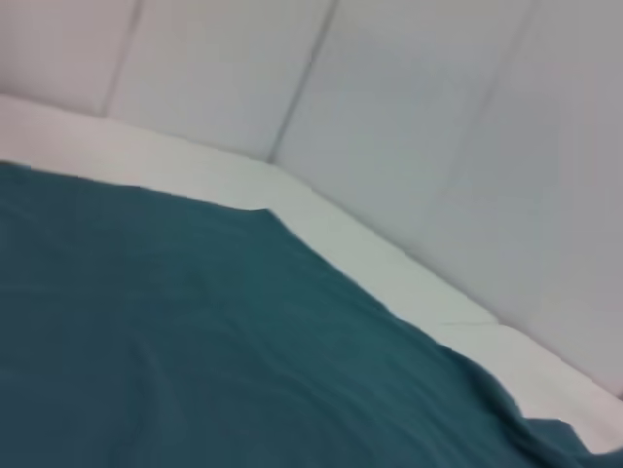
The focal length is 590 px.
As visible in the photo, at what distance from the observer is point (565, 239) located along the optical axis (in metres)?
0.853

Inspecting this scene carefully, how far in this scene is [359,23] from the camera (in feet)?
3.660

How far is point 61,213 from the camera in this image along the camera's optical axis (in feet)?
1.810

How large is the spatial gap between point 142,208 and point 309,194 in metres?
0.504

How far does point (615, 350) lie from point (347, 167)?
0.547 meters

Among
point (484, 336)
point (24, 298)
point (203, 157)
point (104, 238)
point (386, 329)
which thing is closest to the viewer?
point (24, 298)

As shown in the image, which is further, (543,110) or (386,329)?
(543,110)

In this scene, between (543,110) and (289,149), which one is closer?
(543,110)

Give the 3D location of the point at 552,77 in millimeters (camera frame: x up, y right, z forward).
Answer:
(235, 362, 876)

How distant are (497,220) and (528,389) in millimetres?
321

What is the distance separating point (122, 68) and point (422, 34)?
50.5 cm

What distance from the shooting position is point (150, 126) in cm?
102.1

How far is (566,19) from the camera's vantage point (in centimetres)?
86.8

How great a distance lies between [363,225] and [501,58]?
36.0 centimetres

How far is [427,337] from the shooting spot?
649 millimetres

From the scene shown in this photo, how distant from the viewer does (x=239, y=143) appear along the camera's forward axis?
1169 mm

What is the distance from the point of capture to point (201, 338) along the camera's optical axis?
445mm

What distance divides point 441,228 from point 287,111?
0.422 m

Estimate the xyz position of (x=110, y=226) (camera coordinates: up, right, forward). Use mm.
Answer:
(11, -186, 570)

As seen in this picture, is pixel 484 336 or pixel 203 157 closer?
pixel 484 336

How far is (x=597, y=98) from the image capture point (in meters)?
0.833

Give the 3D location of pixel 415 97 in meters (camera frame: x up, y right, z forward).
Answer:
(0.245, 0.191, 1.032)

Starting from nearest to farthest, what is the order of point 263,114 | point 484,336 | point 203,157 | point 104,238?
point 104,238 → point 484,336 → point 203,157 → point 263,114
